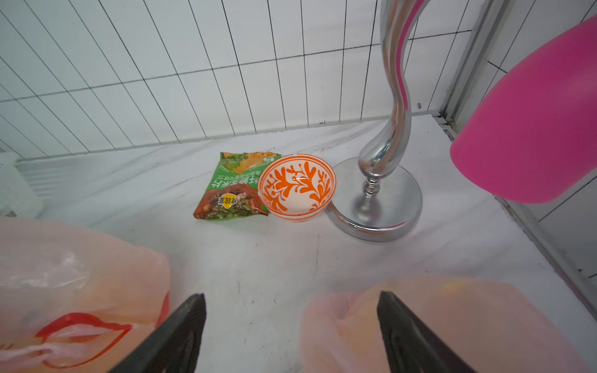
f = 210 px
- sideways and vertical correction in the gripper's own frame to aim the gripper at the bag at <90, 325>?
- 176 millimetres left; 96 millimetres down
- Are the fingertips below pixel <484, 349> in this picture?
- no
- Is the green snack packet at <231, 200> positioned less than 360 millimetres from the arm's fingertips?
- yes
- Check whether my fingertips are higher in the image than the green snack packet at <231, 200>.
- no
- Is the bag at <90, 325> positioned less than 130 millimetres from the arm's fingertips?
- no
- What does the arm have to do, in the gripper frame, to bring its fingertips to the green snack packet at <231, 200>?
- 99 millimetres left; 83 millimetres down; 233 millimetres forward
